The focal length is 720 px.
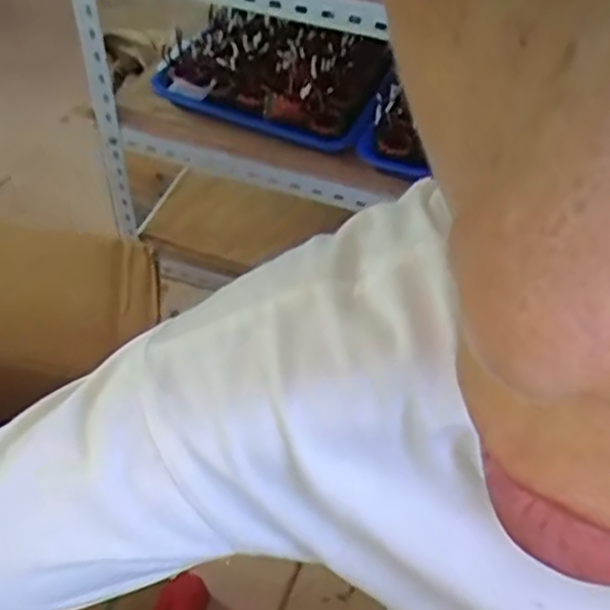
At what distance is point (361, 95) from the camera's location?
0.81m

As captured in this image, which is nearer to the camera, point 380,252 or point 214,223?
point 380,252

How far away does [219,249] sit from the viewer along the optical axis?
1.01 meters

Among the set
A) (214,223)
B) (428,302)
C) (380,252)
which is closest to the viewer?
(428,302)

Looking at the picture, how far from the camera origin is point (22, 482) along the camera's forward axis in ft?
0.81

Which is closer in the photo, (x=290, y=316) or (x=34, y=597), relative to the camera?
(x=290, y=316)

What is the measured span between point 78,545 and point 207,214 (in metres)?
0.81

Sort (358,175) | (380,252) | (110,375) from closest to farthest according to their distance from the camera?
1. (380,252)
2. (110,375)
3. (358,175)

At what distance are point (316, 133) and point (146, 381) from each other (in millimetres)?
572

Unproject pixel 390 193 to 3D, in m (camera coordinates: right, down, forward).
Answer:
(0.091, -0.118, 0.765)

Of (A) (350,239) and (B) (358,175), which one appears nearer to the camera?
(A) (350,239)

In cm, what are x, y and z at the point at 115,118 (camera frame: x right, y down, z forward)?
(-22.3, -22.0, 84.9)

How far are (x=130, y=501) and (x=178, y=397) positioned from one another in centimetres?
4.2

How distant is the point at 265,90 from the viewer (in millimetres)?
792

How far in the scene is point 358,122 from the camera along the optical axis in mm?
783

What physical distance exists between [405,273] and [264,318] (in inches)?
1.92

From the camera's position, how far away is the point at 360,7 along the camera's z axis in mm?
615

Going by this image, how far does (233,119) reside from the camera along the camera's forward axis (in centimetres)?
80.2

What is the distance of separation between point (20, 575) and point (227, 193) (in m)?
0.84

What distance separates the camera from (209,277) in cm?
97.1

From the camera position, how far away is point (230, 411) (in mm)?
229

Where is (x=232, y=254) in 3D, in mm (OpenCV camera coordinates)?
(-102, -70, 1007)
